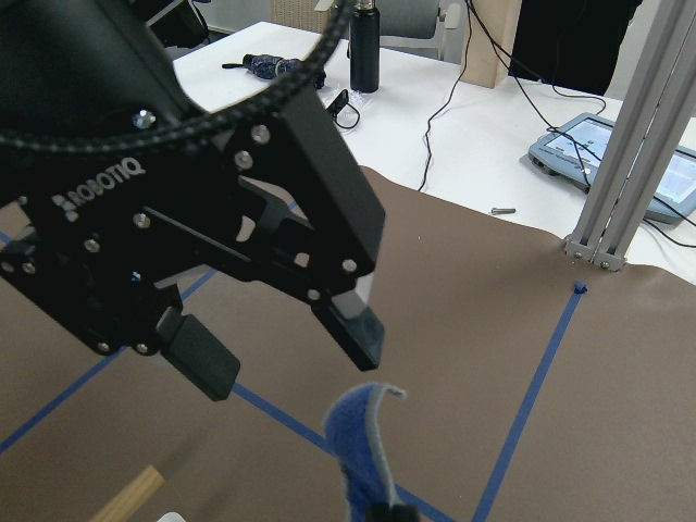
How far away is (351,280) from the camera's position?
0.18m

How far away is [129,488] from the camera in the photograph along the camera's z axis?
1.040 ft

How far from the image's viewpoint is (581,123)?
103.8cm

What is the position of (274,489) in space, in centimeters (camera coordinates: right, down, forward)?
(-6.6, 20.4, 44.4)

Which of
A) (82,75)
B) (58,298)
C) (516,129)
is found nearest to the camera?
(82,75)

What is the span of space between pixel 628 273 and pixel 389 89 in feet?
2.62

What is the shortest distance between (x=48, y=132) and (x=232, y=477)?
0.39m

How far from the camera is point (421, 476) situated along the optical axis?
1.471 ft

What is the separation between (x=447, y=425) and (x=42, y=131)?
0.43 m

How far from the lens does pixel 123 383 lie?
52.8 cm

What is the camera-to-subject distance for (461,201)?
35.81 inches

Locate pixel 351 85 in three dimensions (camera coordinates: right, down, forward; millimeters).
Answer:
(6, -431, 1246)

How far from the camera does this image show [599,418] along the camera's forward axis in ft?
1.59

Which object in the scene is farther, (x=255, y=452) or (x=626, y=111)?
(x=626, y=111)

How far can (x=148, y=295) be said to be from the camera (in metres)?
0.20

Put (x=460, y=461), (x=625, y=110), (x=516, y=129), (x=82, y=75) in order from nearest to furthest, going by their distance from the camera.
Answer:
(x=82, y=75) → (x=460, y=461) → (x=625, y=110) → (x=516, y=129)

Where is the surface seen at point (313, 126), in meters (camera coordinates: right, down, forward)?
(-0.011, -0.042, 0.160)

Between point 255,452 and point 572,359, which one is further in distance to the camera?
point 572,359

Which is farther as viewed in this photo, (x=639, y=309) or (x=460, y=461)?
(x=639, y=309)

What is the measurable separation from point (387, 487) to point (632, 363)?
1.542 feet

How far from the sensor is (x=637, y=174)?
1.752 ft

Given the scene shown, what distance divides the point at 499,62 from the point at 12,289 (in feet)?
3.57

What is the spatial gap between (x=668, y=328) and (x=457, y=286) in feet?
0.77
